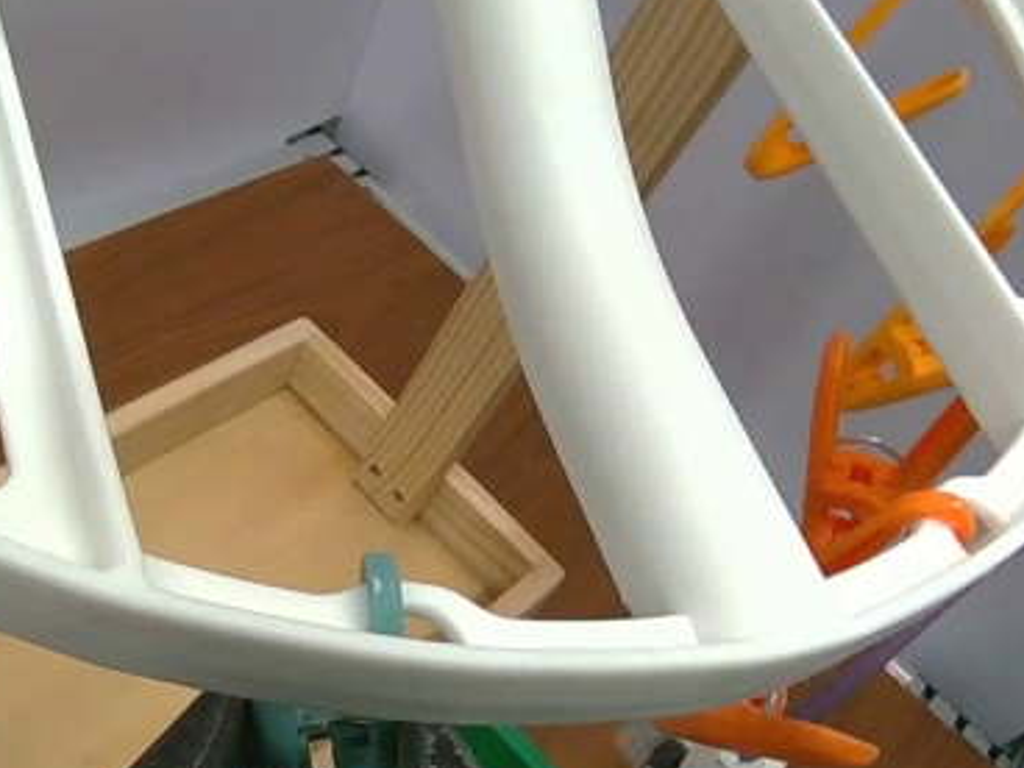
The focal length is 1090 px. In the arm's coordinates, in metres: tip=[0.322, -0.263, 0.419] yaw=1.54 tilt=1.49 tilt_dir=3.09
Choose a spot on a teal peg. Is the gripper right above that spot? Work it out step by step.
Teal peg: pixel (324, 755)
Where the gripper would land: (322, 708)
Offset right in the picture ≈ -0.001 m
Offset up in the picture ≈ -0.009 m
Picture right, in the arm's axes = (cos(yaw), sin(yaw)) = (cos(1.54), sin(1.54)) = (0.031, 1.000)
Picture up, in the arm's axes = (-sin(yaw), cos(yaw)) = (-1.000, 0.031)
Move = offset right × picture right + offset up × picture up = -0.001 × (0.031, 1.000) + (-0.009) × (-1.000, 0.031) = (0.009, -0.001) m
Goal = tip + move = (0.322, -0.263) + (0.009, -0.001) = (0.331, -0.264) m
Length of the move = √(0.009² + (-0.001)²) = 0.009 m
Lined up (within 0.02 m)? 0.009 < 0.02, so yes
